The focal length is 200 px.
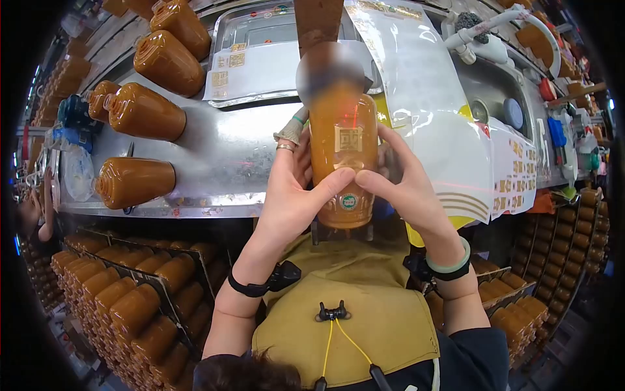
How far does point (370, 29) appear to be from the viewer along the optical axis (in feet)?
0.95

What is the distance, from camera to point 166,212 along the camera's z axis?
340mm

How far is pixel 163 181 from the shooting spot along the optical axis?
32.2cm

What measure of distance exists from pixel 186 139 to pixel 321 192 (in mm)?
321

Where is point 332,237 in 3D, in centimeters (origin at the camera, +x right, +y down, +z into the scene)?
(2.3, 8.4, 34.1)

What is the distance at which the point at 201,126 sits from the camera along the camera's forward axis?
336mm

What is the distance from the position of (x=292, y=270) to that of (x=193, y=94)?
0.39m

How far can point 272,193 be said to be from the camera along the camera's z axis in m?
0.21

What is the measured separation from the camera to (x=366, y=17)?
286mm

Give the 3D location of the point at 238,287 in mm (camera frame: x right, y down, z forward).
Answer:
(-120, 147, 257)

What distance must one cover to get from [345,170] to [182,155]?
34.0 cm

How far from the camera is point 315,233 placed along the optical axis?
1.034 feet

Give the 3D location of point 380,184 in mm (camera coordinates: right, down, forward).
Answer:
(67, -4, 211)

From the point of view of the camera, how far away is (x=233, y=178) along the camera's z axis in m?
0.34

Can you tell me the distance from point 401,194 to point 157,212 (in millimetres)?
471

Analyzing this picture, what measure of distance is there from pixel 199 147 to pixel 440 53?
1.829 ft

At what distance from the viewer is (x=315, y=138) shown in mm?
230

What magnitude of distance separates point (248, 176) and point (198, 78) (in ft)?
0.76
